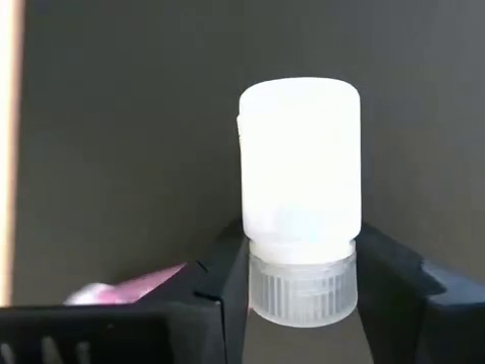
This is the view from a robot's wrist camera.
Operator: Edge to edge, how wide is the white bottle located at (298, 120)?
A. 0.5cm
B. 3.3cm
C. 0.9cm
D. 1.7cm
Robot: B
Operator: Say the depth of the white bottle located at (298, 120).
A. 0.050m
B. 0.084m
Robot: B
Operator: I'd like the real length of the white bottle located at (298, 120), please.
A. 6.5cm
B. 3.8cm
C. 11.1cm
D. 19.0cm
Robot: A
